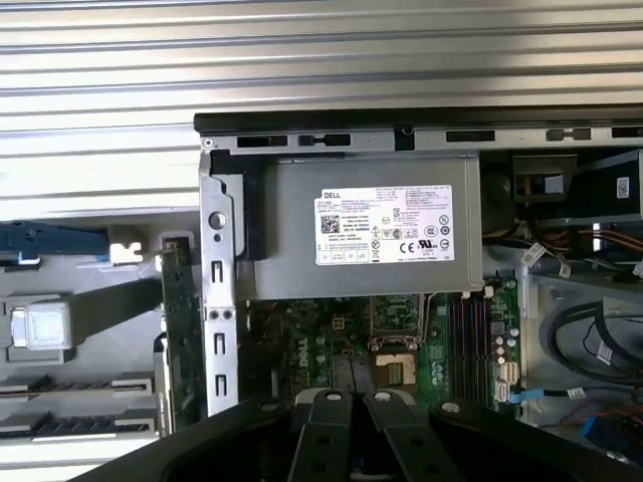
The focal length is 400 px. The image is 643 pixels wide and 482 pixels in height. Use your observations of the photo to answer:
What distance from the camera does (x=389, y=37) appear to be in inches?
14.67

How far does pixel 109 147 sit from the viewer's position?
37.6 cm

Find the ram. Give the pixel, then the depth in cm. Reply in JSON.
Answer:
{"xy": [470, 346], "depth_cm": 36.3}

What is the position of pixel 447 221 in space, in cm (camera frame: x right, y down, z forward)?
(7.1, -1.3, 22.3)

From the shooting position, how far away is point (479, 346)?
14.26 inches

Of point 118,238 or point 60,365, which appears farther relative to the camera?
point 60,365

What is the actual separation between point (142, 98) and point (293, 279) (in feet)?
0.89

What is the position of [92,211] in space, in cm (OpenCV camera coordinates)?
(-21.9, -3.2, 37.7)

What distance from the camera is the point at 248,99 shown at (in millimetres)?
375

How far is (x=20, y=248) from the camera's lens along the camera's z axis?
23.9 cm

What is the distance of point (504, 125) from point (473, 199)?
0.04 meters

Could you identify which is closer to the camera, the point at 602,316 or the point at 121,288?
the point at 121,288

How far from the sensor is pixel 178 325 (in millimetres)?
313

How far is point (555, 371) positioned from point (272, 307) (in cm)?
28.2

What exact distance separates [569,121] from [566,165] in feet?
0.08

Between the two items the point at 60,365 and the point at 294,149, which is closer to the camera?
the point at 294,149

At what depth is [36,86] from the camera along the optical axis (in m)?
0.38

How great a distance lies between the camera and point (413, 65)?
1.225 ft
